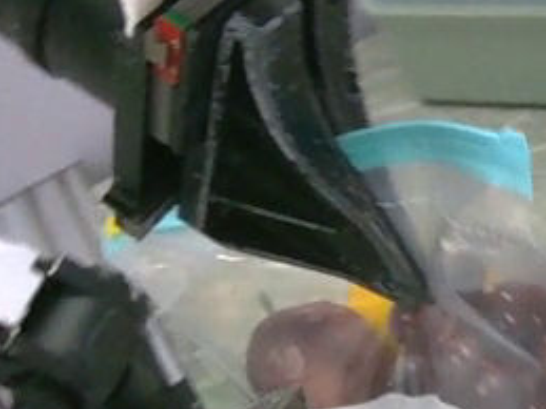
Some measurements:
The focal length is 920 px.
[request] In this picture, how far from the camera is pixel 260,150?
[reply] The depth of pixel 260,150 is 293mm.
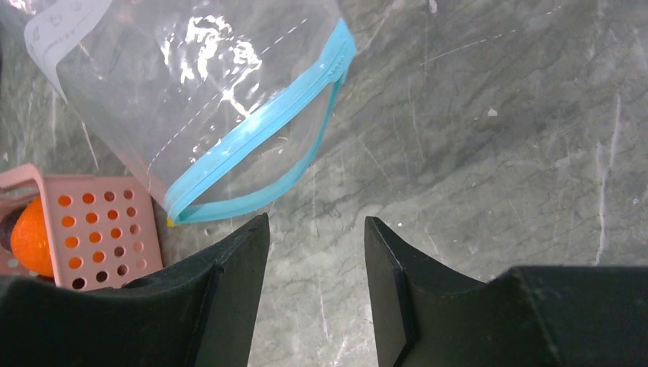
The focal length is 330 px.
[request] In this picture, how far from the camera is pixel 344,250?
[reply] The depth of pixel 344,250 is 216mm.
